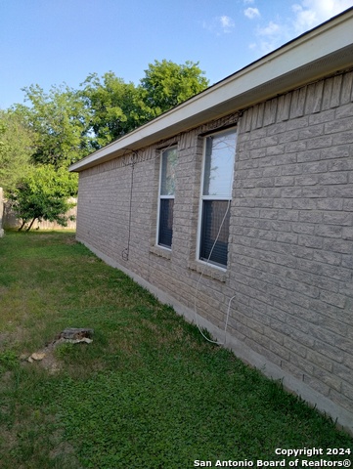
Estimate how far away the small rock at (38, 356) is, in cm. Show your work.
Edge pixels: (30, 356), (45, 356)
Real span ≈ 13.2 cm
Span in pixels = 45 - 30 = 15 px
Focal length ≈ 380 px
Distance = focal length * real span / span in pixels = 380 * 13.2 / 15 = 334.4 cm
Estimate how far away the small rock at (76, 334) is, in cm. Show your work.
Edge pixels: (60, 333), (93, 334)
Real span ≈ 34.9 cm
Span in pixels = sqrt((93 - 60)^2 + (334 - 333)^2) = 33 px
Distance = focal length * real span / span in pixels = 380 * 34.9 / 33 = 401.9 cm
